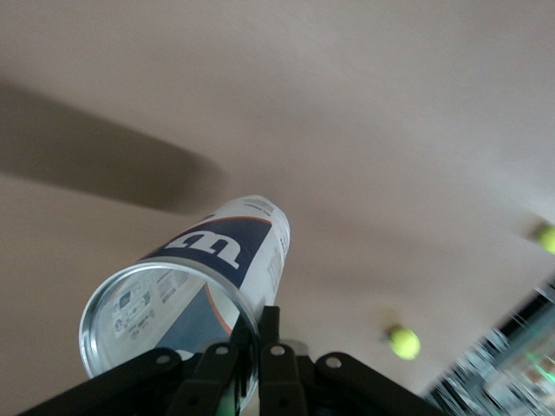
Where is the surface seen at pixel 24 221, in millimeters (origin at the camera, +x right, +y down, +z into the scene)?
(-247, 9, 322)

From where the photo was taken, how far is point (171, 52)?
0.289 meters

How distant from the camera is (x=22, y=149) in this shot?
28.7cm

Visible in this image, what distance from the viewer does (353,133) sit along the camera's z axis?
16.52 inches

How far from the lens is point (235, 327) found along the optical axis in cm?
14.1

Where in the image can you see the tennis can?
(195, 282)

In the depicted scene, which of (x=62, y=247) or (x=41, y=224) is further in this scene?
(x=62, y=247)

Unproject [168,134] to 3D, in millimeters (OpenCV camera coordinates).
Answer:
(-110, -76, 330)

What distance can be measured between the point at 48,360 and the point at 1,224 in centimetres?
22.4

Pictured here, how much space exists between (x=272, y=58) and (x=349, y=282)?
0.424m

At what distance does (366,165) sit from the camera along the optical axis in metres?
0.462

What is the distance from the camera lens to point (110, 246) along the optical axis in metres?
0.375

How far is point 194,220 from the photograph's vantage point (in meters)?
0.401

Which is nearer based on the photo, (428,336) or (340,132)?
(340,132)

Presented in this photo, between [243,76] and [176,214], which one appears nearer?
[243,76]

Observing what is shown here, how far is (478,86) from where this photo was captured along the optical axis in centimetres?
45.9

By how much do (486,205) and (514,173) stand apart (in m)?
0.076

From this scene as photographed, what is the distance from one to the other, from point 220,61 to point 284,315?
434 millimetres
